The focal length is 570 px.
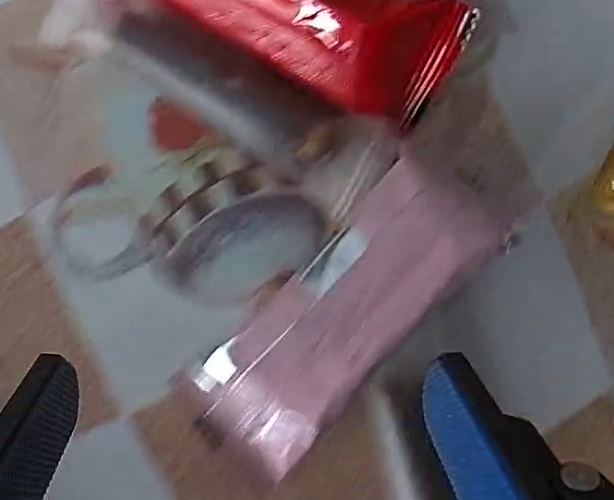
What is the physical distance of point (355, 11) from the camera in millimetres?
122

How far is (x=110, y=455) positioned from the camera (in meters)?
0.15

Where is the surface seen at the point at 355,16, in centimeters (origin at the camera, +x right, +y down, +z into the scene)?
(1.2, -5.3, 12.1)

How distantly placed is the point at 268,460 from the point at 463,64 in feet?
0.40

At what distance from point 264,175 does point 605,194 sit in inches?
3.82

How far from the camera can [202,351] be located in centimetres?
14.9

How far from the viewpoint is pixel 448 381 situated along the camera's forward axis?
0.338 feet

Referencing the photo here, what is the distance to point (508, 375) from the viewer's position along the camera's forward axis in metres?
0.15

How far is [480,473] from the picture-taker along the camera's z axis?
87 millimetres

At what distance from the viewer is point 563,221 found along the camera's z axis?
0.501 ft

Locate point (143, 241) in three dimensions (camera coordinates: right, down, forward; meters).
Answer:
(-0.044, -0.002, 0.148)

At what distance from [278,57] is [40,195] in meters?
0.08

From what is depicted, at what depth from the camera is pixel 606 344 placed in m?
0.15

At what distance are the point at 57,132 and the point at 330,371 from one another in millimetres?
98

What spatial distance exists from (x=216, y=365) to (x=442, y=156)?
0.08 meters

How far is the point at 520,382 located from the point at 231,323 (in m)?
0.08

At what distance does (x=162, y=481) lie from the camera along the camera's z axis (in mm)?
150

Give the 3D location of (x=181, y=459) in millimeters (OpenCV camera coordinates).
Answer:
(-34, 60, 150)
